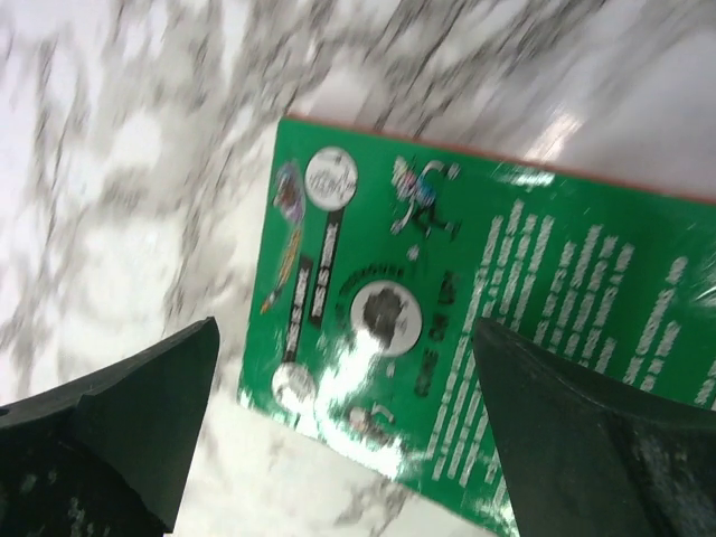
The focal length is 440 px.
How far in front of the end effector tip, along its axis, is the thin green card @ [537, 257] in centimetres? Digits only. 1.0
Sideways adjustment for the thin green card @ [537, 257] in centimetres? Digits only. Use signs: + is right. 6.1
